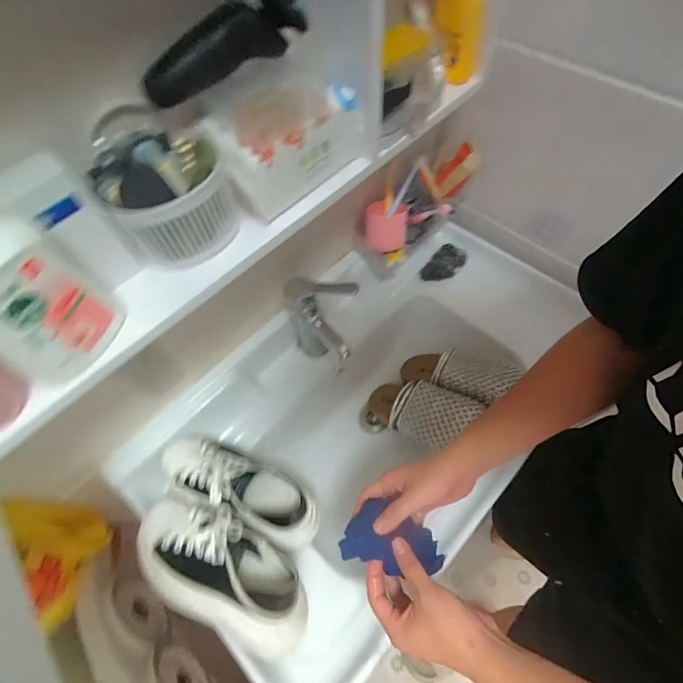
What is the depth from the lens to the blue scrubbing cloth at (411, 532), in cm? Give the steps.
Edge pixels: (340, 555), (444, 555)
Actual size across the line of sight ≈ 12.1 cm
Size in pixels = 444 − 340 = 104 px
Focal length ≈ 380 px
Depth = focal length × actual size / size in pixels = 380 × 12.1 / 104 = 44.2 cm
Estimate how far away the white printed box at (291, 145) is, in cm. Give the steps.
Edge pixels: (227, 175), (357, 99)
Actual size across the line of sight ≈ 15.6 cm
Size in pixels = √((357 − 227)² + (175 − 99)²) = 151 px
Depth = focal length × actual size / size in pixels = 380 × 15.6 / 151 = 39.3 cm
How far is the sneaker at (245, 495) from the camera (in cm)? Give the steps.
Edge pixels: (165, 449), (316, 530)
Actual size across the line of sight ≈ 25.5 cm
Size in pixels = √((316 − 165)² + (530 − 449)²) = 171 px
Depth = focal length × actual size / size in pixels = 380 × 25.5 / 171 = 56.7 cm
